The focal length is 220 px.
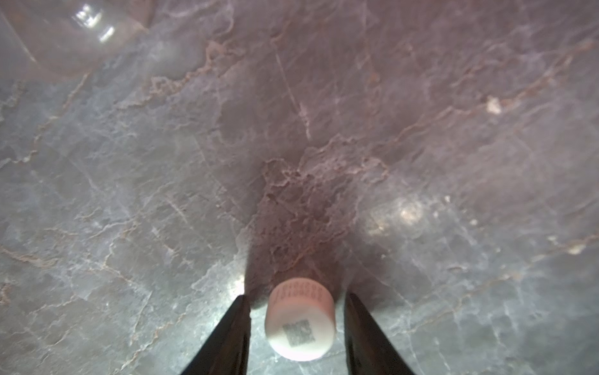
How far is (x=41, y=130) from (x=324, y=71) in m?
0.113

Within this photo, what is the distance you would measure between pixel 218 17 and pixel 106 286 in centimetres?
12.1

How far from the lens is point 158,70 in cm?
7.6

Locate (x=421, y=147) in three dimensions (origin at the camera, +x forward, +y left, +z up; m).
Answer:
(0.079, -0.044, 0.013)

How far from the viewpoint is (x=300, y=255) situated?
93 millimetres

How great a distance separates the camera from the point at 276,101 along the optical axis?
0.253ft

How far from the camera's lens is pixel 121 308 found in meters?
0.104

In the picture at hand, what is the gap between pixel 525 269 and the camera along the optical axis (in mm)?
90

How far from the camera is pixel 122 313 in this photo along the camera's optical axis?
10.5cm

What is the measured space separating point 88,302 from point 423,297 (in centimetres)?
15.9

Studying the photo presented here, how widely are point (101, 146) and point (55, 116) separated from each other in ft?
0.065

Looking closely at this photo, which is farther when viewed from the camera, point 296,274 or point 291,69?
point 296,274

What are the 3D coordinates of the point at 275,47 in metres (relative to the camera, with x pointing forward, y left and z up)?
(0.073, 0.008, 0.044)

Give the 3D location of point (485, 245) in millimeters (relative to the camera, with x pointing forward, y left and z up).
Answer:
(88, -74, -21)

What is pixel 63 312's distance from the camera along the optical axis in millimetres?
107

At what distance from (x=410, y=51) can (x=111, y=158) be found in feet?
0.385

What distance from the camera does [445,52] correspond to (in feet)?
0.233

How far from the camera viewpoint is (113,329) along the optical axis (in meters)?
0.108

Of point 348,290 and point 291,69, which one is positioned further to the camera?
point 348,290

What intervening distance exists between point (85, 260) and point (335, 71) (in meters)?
0.134

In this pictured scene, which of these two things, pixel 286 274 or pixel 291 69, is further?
pixel 286 274
